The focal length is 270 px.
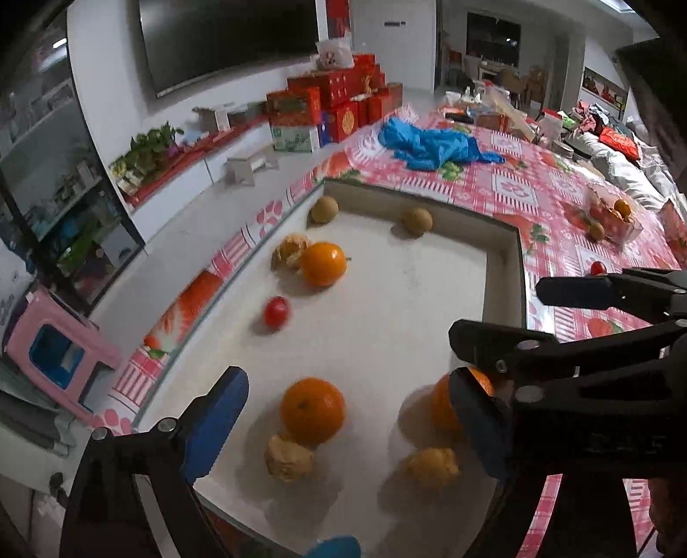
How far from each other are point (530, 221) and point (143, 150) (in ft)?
5.405

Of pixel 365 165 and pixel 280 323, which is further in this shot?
pixel 365 165

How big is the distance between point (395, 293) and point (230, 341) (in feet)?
0.440

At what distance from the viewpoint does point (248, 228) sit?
228 millimetres

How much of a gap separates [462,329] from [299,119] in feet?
6.168

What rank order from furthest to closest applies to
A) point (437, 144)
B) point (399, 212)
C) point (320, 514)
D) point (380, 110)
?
point (380, 110), point (437, 144), point (399, 212), point (320, 514)

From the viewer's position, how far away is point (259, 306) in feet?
0.686

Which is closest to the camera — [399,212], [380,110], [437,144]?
[399,212]

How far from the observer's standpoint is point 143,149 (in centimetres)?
103.1

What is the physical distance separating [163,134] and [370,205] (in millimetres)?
1513

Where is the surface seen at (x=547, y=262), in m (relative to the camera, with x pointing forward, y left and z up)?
(0.232, -0.222, 0.022)

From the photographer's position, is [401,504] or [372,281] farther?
[372,281]

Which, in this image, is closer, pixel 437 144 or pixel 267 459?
pixel 267 459

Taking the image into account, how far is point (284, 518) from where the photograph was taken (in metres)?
0.107

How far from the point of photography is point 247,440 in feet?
0.461

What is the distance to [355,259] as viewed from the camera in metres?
0.237

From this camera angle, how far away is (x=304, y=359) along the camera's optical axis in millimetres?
178

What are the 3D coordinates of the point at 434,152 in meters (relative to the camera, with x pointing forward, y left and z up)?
(0.361, -0.137, 0.194)

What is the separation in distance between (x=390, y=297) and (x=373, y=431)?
0.338ft

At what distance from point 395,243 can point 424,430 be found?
16.7 centimetres

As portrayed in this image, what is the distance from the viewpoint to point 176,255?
1122mm

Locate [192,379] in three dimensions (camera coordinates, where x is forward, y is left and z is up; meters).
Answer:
(0.160, 0.109, -0.070)

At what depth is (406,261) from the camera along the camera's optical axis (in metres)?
0.233
